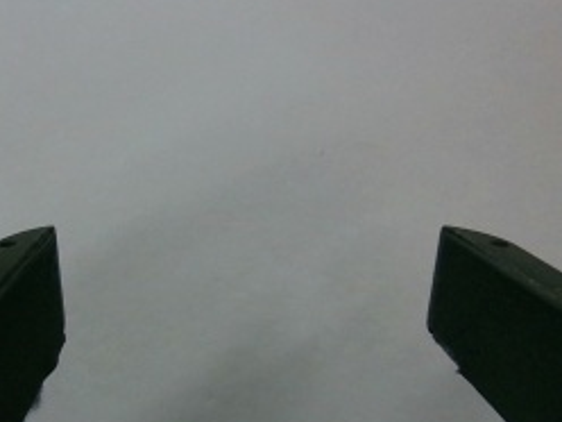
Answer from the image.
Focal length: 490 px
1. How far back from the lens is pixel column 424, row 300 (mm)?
roughly 150 mm
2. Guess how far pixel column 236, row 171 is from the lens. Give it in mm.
roughly 177 mm
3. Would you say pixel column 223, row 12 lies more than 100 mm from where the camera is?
yes
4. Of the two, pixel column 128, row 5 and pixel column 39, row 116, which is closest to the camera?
pixel column 39, row 116
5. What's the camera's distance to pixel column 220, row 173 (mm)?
roughly 177 mm
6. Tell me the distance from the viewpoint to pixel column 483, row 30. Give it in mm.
roughly 217 mm
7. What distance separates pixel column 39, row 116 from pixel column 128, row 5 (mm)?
roughly 79 mm
